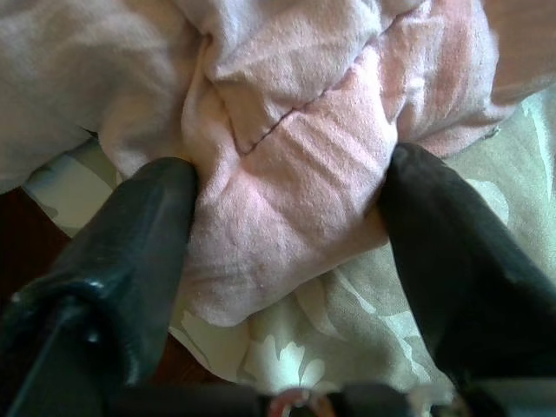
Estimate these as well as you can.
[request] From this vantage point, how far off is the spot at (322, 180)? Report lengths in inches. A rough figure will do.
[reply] It's roughly 3 in from the lens.
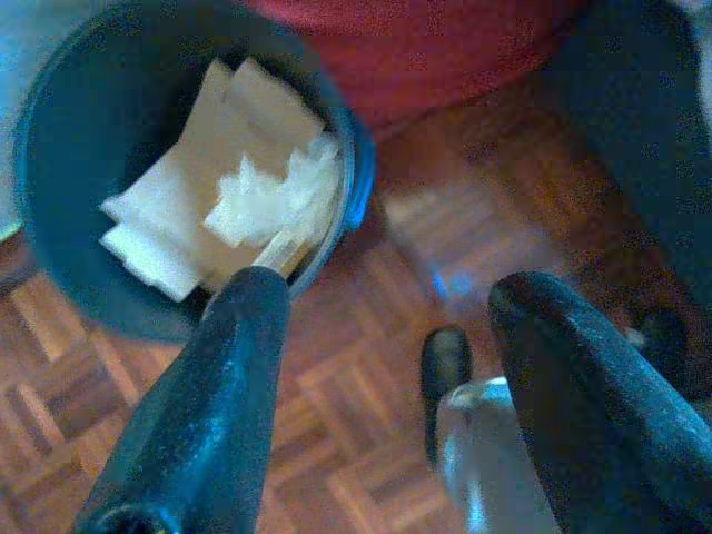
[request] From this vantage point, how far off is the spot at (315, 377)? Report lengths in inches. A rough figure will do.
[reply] It's roughly 25 in from the lens.
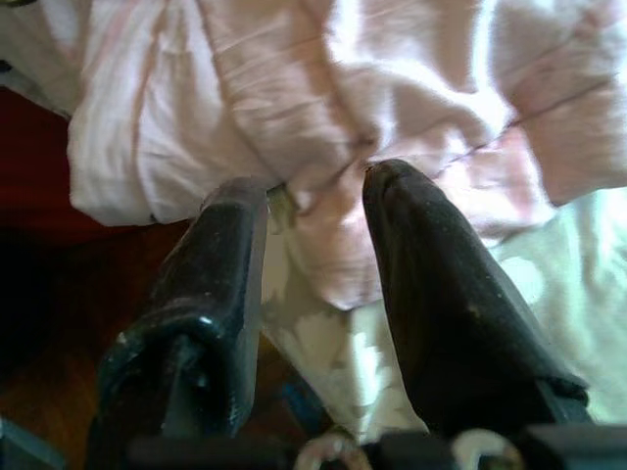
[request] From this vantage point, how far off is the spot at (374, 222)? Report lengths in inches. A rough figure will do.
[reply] It's roughly 4 in from the lens.
